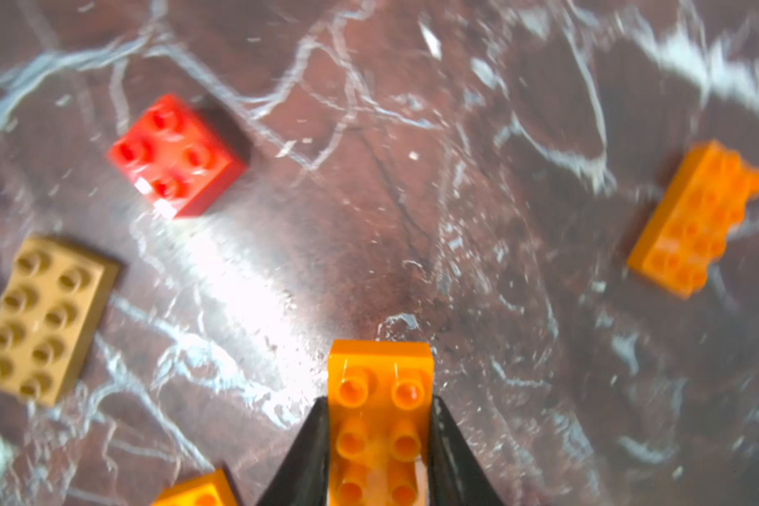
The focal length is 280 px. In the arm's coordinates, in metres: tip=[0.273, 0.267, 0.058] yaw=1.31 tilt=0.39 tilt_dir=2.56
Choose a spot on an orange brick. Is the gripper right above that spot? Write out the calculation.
Orange brick: pixel (380, 367)
Where the gripper would land: (378, 410)
Error right in the picture ≈ -0.001 m
Error up in the picture ≈ 0.017 m
Picture right, in the arm's axes = (cos(yaw), sin(yaw)) = (cos(1.31), sin(1.31)) = (0.258, 0.966)
Picture up, in the arm's axes = (-sin(yaw), cos(yaw)) = (-0.966, 0.258)
Move = error right × picture right + error up × picture up = -0.001 × (0.258, 0.966) + 0.017 × (-0.966, 0.258) = (-0.017, 0.003) m
Target = tip + move = (0.273, 0.267) + (-0.017, 0.003) = (0.256, 0.270) m
Distance to move = √((-0.017)² + 0.003²) = 0.017 m
Lined up (within 0.02 m)? 0.017 < 0.02, so yes
